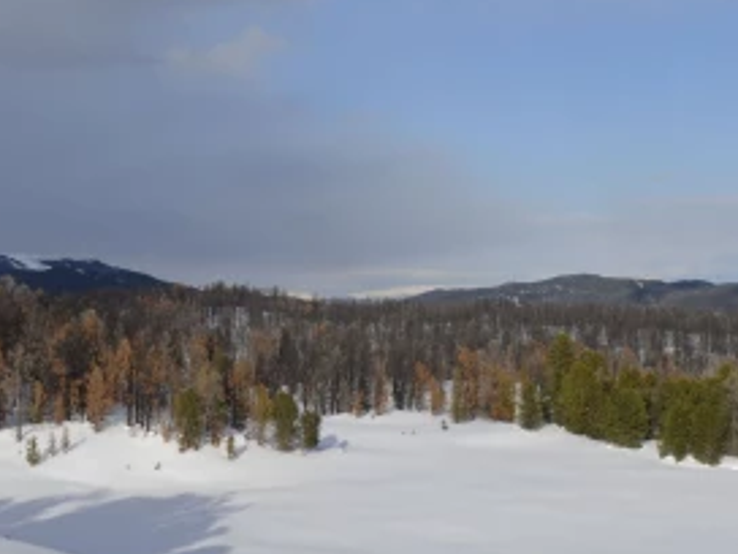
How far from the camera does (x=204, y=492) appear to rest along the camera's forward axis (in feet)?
238

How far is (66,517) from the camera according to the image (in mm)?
62323

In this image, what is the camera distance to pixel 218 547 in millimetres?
50196

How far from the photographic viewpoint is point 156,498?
70.5 meters
